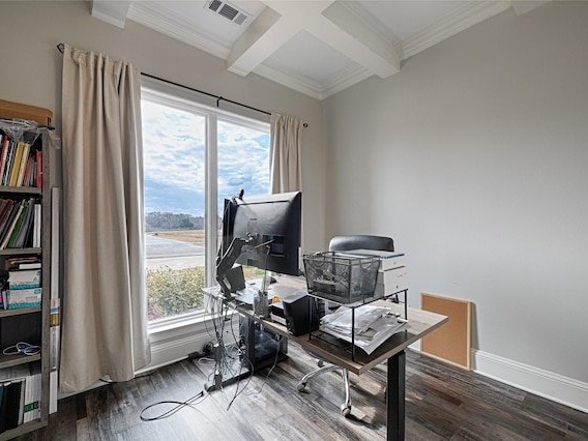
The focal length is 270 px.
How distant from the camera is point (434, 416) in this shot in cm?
160

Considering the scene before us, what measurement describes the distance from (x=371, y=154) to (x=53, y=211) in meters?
2.62

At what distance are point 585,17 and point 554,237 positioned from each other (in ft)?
4.51

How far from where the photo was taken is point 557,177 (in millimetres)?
1731

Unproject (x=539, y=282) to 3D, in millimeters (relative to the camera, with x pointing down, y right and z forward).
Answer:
(420, 1677, 1797)

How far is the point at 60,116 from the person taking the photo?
6.02 ft

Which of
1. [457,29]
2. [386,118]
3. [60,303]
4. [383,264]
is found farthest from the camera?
[386,118]

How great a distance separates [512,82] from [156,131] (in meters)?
2.76

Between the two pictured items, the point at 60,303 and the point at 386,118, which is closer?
the point at 60,303

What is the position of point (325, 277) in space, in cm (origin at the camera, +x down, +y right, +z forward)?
(24, 13, 112)

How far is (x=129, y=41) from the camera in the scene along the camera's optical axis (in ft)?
6.81

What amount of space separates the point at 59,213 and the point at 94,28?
1.32 m

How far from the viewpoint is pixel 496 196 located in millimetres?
1985

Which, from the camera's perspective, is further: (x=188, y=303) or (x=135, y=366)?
(x=188, y=303)

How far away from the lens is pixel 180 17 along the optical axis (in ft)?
7.12

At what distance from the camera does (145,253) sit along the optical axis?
85.0 inches

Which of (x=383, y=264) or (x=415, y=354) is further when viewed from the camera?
(x=415, y=354)

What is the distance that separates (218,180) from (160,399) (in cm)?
175

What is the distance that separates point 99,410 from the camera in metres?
1.71

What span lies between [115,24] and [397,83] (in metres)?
2.36

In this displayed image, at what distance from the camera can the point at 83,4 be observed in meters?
1.91

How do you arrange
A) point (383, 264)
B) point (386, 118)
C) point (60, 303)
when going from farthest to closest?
point (386, 118)
point (60, 303)
point (383, 264)

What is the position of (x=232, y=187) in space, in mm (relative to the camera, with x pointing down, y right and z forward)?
(-324, -606, 2718)
